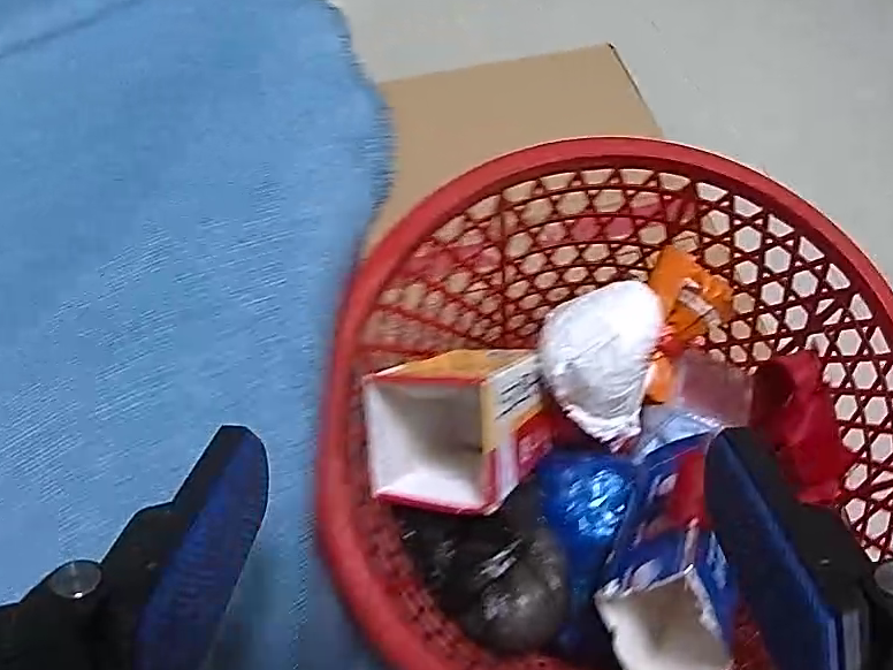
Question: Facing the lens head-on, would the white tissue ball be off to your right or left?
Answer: Left.

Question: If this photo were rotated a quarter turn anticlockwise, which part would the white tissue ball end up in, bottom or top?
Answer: Top.

